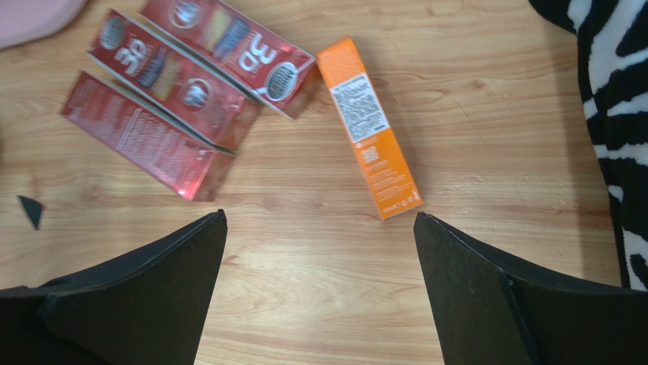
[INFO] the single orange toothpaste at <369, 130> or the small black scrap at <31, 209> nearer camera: The single orange toothpaste
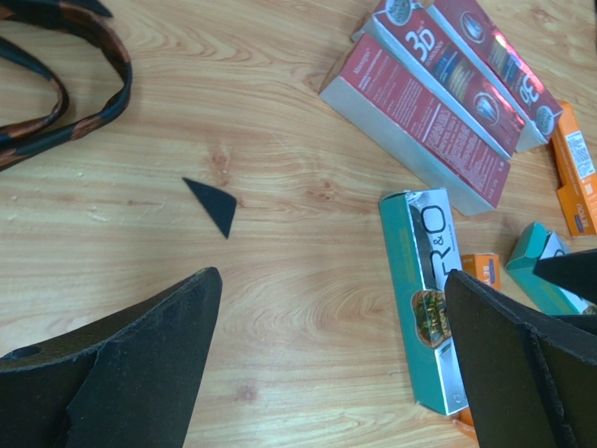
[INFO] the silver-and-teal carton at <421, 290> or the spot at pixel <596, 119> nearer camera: The silver-and-teal carton at <421, 290>
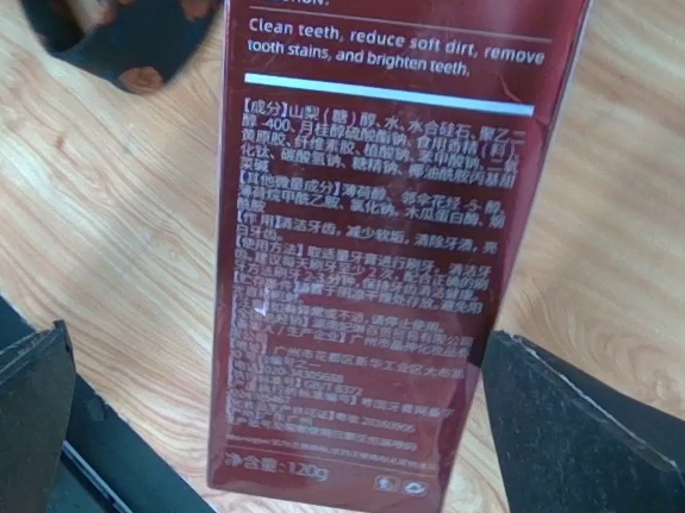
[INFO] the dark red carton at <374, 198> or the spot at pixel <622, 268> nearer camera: The dark red carton at <374, 198>
